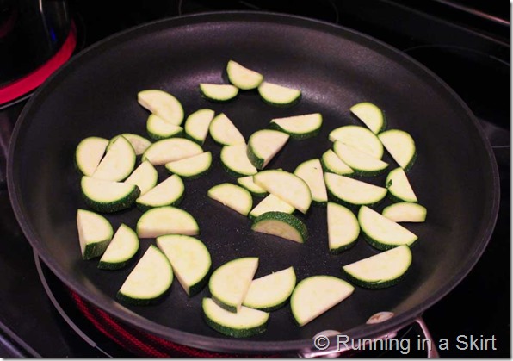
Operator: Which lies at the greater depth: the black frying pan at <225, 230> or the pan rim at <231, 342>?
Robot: The black frying pan.
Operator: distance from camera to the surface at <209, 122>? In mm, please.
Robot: 672 millimeters.
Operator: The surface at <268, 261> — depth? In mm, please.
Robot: 593 millimeters.
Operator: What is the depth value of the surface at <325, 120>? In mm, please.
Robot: 688 millimeters.
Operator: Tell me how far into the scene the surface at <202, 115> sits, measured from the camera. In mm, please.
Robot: 674 millimeters.
